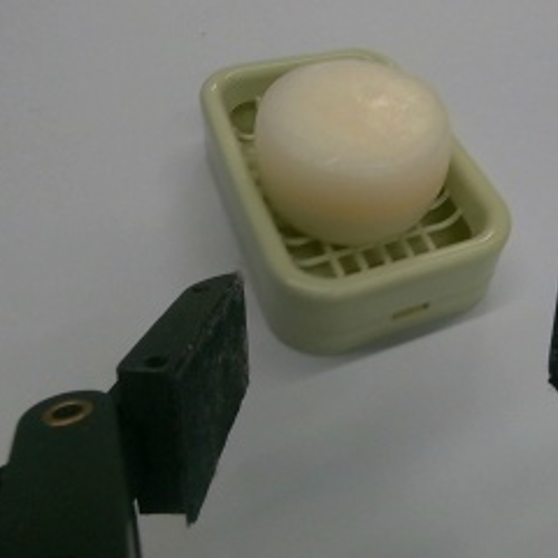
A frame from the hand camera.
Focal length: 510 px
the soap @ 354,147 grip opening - 0.065 m
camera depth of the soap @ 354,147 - 0.156 m
